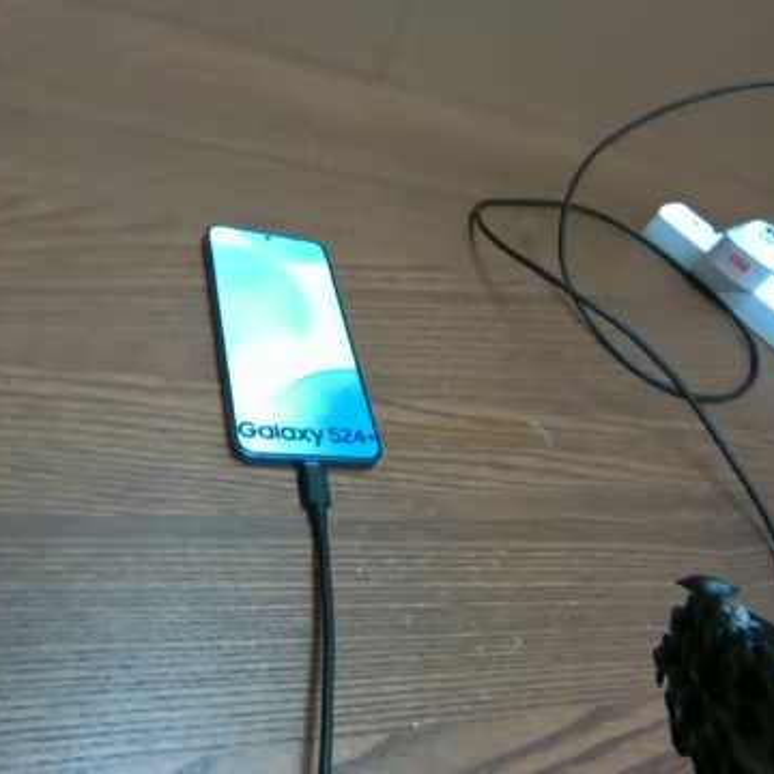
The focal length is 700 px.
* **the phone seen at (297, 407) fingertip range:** 24.8 cm
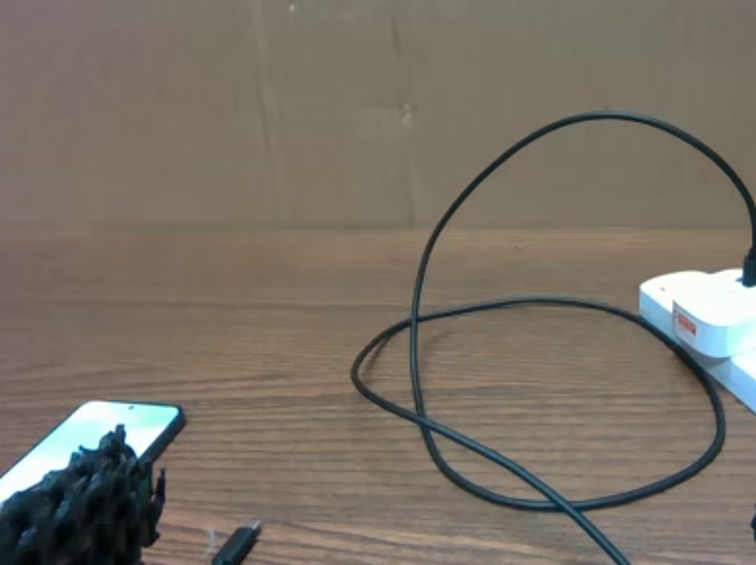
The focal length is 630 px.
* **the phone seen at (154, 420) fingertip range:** 35.5 cm
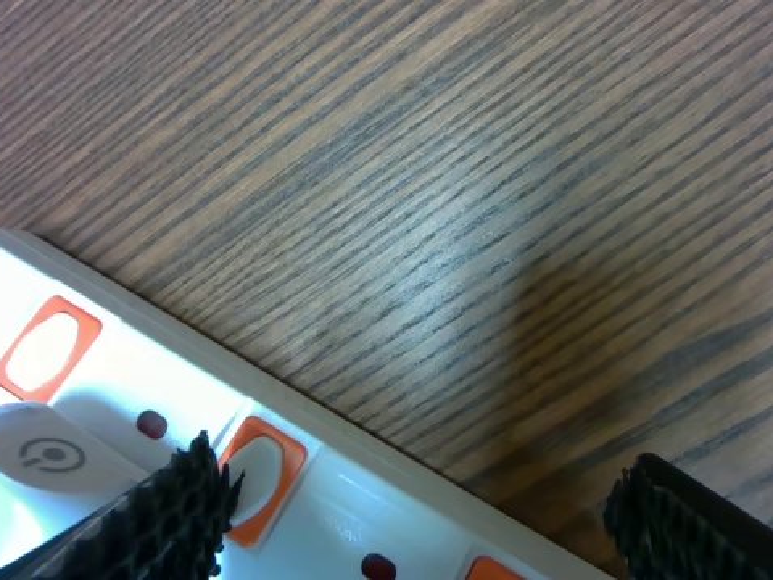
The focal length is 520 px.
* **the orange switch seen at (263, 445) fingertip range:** 3.6 cm
